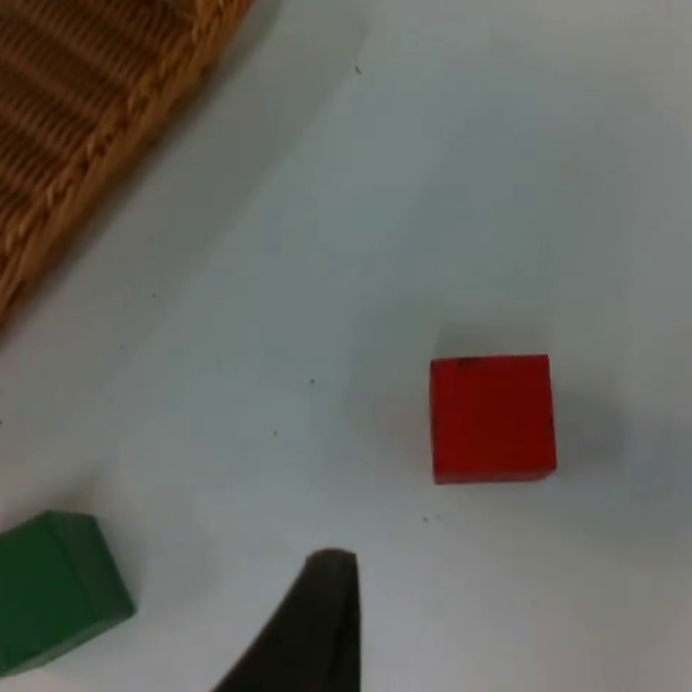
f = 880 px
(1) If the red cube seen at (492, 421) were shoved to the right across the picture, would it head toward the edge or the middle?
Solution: the edge
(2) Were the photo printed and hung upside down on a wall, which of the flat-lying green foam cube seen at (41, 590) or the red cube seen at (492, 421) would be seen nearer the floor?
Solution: the red cube
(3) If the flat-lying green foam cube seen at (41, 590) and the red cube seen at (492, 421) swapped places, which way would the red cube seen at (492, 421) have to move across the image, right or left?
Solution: left
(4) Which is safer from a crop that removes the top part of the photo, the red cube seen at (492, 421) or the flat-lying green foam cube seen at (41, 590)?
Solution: the flat-lying green foam cube
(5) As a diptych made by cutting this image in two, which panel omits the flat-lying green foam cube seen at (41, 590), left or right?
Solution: right
